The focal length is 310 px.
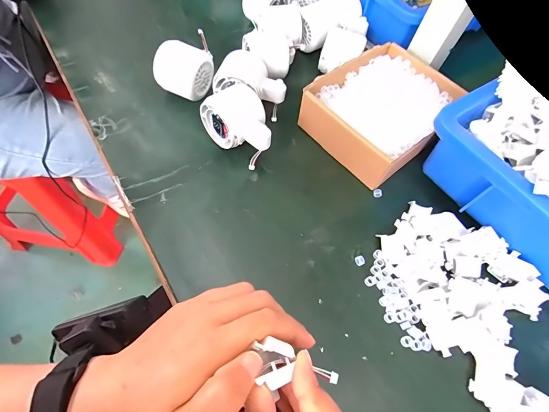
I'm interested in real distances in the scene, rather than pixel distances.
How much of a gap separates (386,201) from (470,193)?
0.08m

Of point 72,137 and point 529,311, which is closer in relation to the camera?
point 529,311

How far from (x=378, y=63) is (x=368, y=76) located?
0.03m

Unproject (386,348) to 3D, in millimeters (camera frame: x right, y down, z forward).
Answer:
(98, 124, 266)

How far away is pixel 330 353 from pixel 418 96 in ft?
1.07

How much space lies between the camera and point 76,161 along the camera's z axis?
22.50 inches

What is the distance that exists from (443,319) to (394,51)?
0.33 metres

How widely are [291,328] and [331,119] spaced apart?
25.4cm

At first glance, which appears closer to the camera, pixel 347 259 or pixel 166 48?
pixel 347 259

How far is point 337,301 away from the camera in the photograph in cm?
28.3

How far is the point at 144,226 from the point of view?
11.66 inches

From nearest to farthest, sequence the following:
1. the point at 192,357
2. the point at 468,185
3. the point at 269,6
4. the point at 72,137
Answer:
the point at 192,357
the point at 468,185
the point at 269,6
the point at 72,137

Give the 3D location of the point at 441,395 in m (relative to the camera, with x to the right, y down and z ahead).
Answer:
(0.137, 0.156, 0.251)

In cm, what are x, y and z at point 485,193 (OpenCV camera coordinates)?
(20.2, -1.2, 29.2)

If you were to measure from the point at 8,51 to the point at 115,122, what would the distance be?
0.39m

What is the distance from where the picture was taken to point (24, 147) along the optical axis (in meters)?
0.55

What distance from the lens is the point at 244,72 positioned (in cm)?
36.1

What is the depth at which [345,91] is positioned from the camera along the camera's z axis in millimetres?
386

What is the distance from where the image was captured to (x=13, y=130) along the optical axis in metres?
0.54

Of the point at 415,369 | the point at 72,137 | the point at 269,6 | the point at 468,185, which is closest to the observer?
the point at 415,369

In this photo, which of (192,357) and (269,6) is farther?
(269,6)

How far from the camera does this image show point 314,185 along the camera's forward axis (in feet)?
1.15

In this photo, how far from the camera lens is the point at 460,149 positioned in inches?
11.96
